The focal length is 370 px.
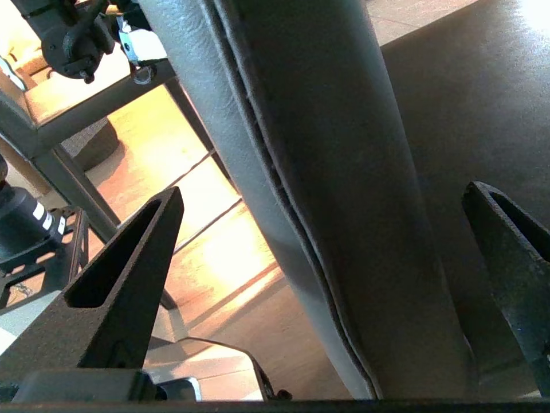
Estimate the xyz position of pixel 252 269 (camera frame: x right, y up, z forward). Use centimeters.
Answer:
(-5.9, -17.2, 99.9)

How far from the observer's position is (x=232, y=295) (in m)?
0.961

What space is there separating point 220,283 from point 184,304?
0.360 feet

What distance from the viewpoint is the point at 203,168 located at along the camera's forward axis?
150.3cm

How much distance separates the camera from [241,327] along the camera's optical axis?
880mm

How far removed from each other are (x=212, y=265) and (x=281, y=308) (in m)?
0.281

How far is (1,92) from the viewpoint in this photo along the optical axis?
670 mm

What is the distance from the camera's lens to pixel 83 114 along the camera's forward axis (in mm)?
751

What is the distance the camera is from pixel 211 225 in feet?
3.936

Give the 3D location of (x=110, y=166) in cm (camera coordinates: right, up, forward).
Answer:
(-85.3, 20.5, 195.5)

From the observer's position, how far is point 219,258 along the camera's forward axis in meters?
1.078

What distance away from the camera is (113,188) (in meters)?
1.770

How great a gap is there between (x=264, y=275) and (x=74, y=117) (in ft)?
1.842

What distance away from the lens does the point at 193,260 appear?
1108mm

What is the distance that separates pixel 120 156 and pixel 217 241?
1.130 metres

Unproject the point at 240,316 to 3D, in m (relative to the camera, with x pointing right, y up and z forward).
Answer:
(-0.083, -0.271, 0.903)
